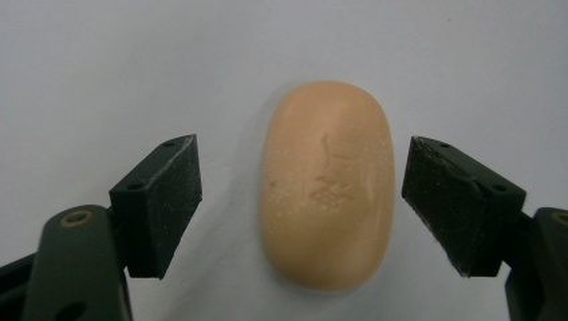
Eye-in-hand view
The range from the camera to pixel (432, 60) is 163mm.
Of the pair pixel (418, 46) and pixel (432, 261), the one farther out is pixel (418, 46).
Seen from the camera, pixel (399, 113) lies at a depth of 155mm.
The 3D distance between pixel (399, 113) and pixel (457, 141) comes to 34mm.
The camera's distance to pixel (390, 118) comes out to 154mm.
